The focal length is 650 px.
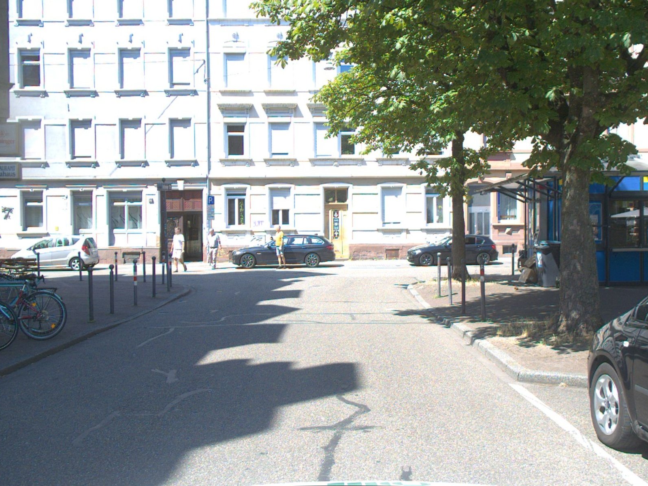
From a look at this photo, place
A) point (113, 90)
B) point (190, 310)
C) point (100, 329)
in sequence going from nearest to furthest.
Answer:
1. point (100, 329)
2. point (190, 310)
3. point (113, 90)

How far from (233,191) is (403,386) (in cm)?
2930

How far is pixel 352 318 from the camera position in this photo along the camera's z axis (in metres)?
12.4

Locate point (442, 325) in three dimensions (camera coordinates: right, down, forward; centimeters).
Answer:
(205, 136, 1125)

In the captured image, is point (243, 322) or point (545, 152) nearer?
point (545, 152)

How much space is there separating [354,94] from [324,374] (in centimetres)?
1144

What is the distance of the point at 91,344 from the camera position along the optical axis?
33.3ft

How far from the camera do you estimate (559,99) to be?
986 cm

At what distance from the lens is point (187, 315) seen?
13383 mm

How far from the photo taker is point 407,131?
61.8ft

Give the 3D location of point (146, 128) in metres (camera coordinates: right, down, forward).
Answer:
(-9.44, -5.81, 35.13)

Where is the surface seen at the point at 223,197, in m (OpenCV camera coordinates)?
(-5.34, -2.31, 35.12)

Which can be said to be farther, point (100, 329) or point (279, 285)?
point (279, 285)

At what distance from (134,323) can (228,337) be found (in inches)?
118

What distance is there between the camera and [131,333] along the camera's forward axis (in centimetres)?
1119

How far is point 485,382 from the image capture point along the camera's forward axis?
6.99 m

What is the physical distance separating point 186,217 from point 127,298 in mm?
26174

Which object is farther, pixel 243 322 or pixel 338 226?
pixel 338 226

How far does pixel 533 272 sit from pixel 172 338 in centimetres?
1038

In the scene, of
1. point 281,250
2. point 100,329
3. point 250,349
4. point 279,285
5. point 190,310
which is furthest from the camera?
point 281,250

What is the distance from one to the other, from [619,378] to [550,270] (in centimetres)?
1176

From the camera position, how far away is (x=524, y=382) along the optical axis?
7.15 metres

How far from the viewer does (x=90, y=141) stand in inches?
1392
